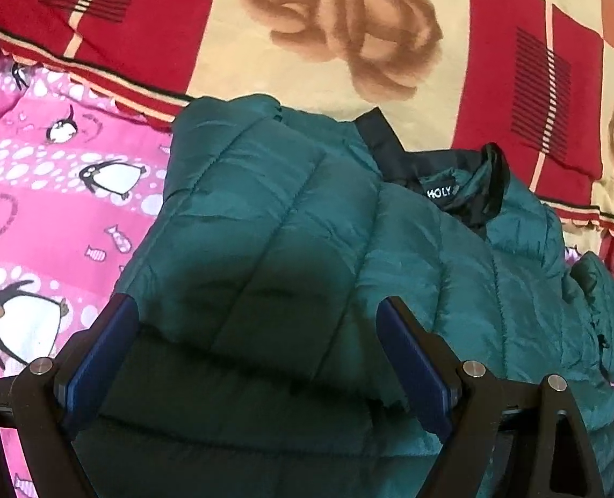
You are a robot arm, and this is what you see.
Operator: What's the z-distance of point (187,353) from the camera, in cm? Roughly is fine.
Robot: ~13cm
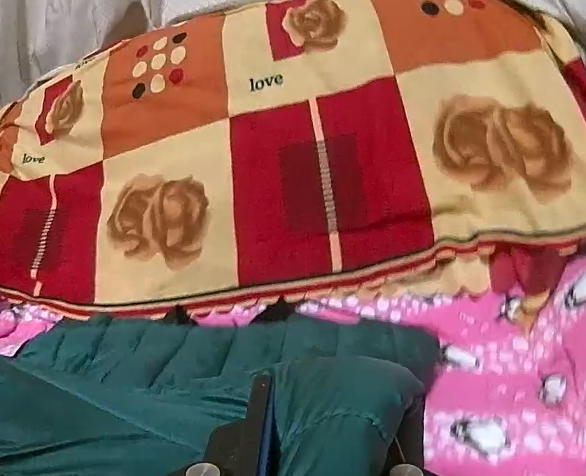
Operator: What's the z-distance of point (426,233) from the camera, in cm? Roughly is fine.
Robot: ~54cm
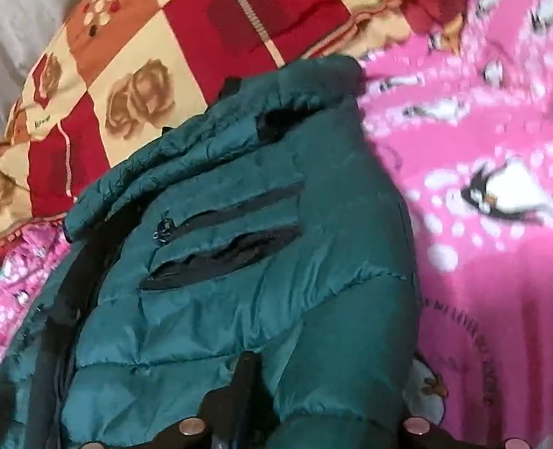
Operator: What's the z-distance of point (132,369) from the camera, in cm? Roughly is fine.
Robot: ~15cm
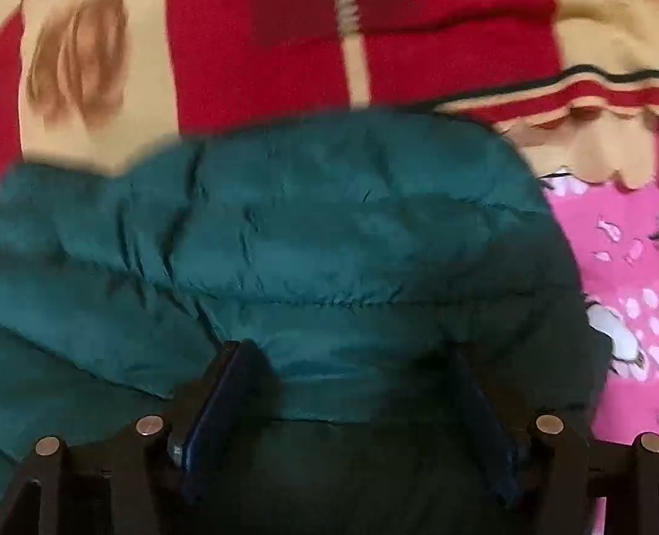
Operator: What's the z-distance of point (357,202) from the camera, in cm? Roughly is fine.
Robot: ~15cm
